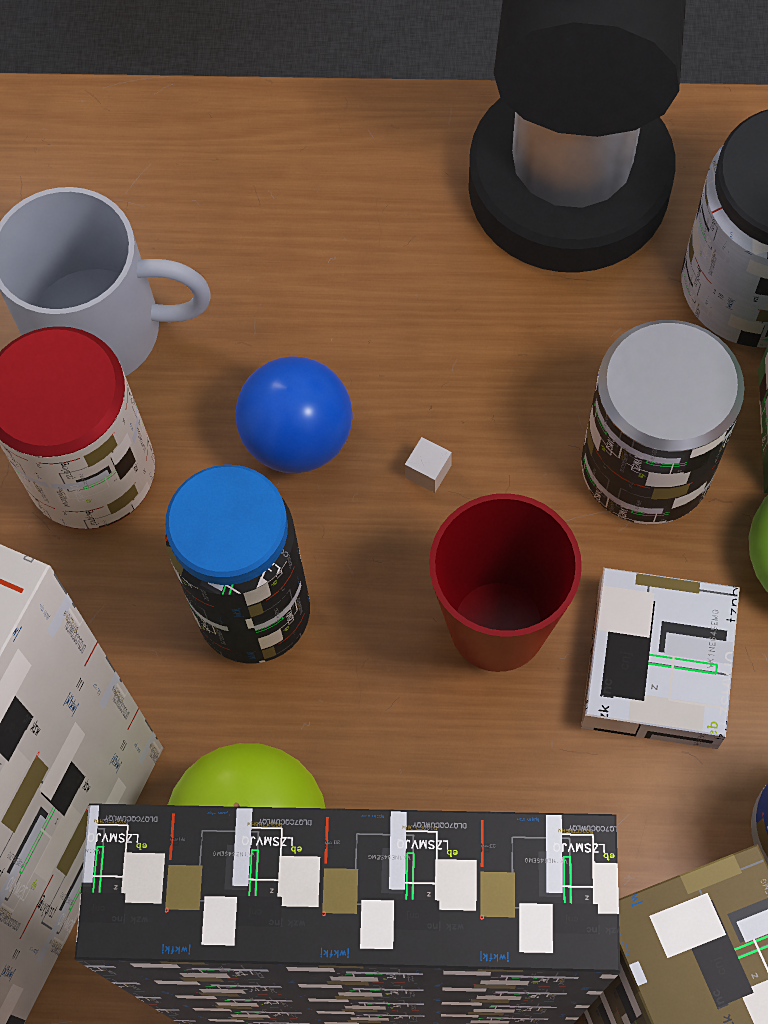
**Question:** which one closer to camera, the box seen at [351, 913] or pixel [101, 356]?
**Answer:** The box seen at [351, 913] is the nearer one.

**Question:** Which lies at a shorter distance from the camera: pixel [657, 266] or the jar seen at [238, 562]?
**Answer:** The jar seen at [238, 562] is closest.

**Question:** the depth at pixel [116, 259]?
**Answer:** It's roughly 98 cm from the lens.

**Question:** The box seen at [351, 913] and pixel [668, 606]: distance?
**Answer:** My estimate is 36 cm.

